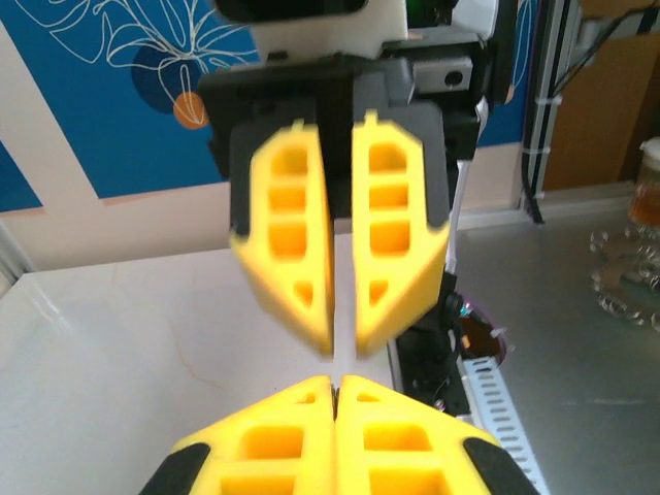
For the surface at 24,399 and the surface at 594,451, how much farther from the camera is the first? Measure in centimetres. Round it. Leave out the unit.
16
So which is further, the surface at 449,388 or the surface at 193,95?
surface at 193,95
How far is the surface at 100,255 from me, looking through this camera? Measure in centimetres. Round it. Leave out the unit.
83
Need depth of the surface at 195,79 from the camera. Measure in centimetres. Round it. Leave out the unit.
63
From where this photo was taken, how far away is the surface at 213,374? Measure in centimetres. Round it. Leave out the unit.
55
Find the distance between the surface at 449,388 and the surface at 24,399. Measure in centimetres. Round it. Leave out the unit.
58
